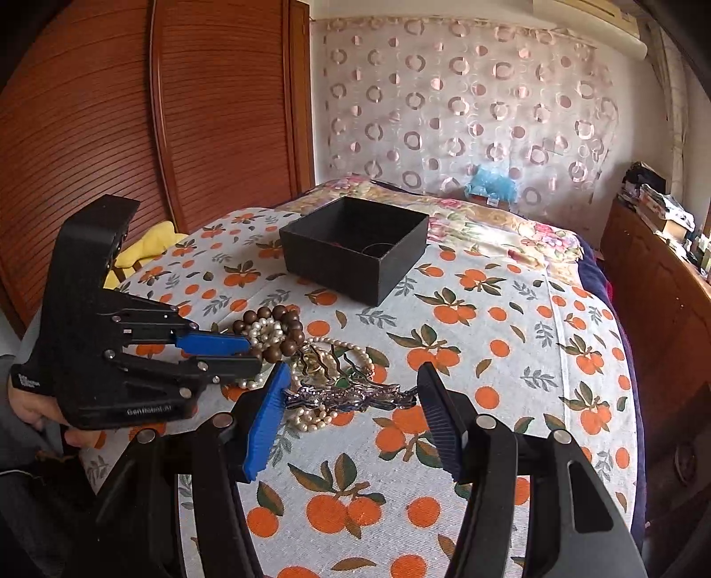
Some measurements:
Give me the range from the camera to the point at (501, 118).
A: 137.9 cm
B: 68.7 cm
A
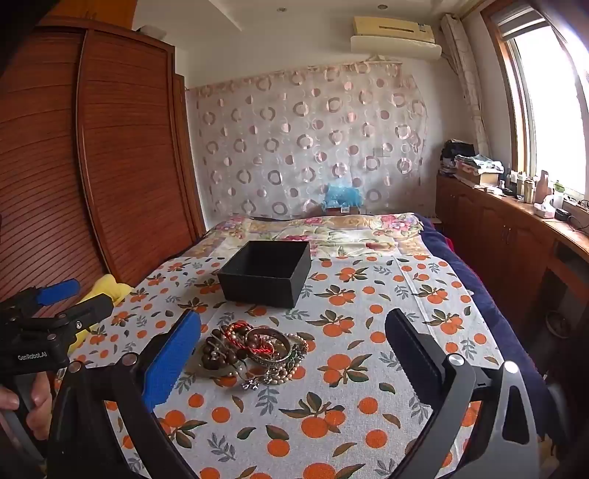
Give me the range from the camera to the point at (203, 138).
A: 941.5 cm
B: 95.6 cm
C: 204.9 cm
D: 439.2 cm
C
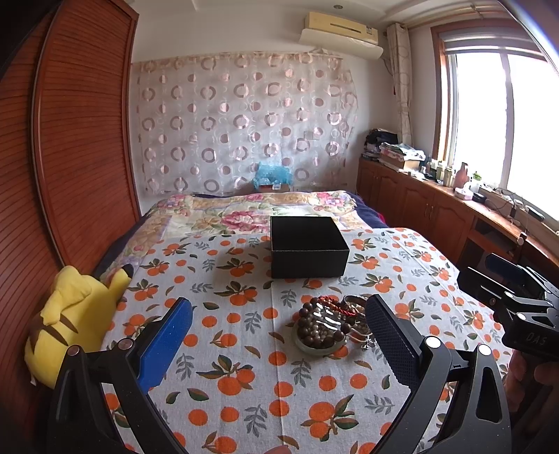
Give me the range from the camera to the point at (309, 190).
A: 314.1 cm
B: 223.5 cm
B
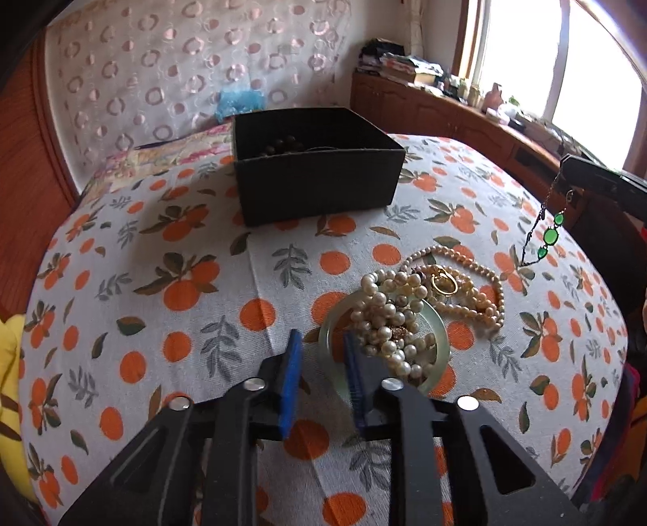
Give me the range from the camera to the point at (477, 111).
A: 48.7 cm
B: 103.1 cm
C: 23.0 cm
B
